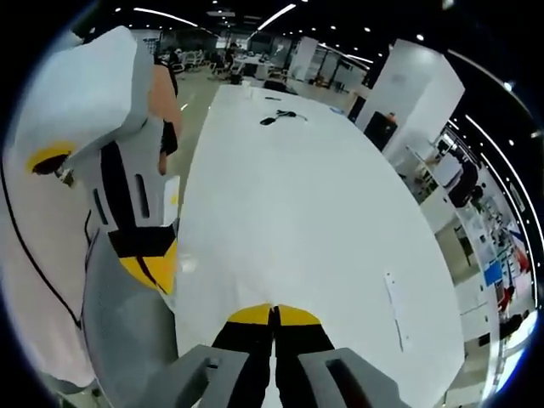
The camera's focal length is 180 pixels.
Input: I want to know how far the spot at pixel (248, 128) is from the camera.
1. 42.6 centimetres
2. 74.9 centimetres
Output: 2. 74.9 centimetres
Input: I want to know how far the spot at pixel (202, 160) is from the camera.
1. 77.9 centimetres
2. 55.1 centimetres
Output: 2. 55.1 centimetres
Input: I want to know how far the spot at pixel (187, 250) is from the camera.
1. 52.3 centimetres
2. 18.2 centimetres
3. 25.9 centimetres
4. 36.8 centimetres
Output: 4. 36.8 centimetres
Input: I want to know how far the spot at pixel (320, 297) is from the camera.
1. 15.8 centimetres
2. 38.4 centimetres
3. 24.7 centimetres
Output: 2. 38.4 centimetres
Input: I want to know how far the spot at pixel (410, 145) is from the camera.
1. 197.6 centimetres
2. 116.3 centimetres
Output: 1. 197.6 centimetres
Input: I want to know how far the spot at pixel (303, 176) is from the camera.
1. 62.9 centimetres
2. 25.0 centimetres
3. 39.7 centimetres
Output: 1. 62.9 centimetres
